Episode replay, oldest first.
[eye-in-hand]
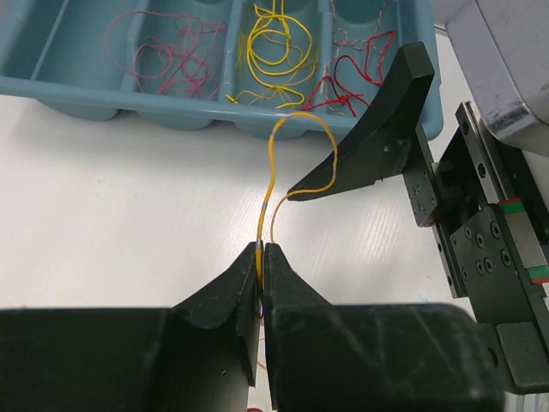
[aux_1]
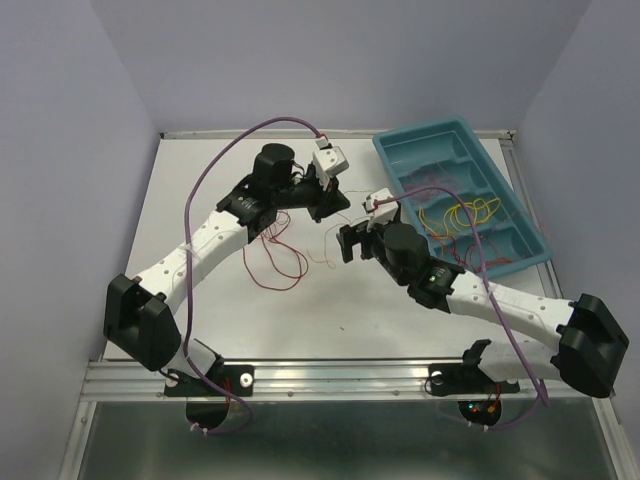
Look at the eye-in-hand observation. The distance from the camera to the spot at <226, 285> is 9 cm.
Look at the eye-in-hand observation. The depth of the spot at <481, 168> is 14 cm.
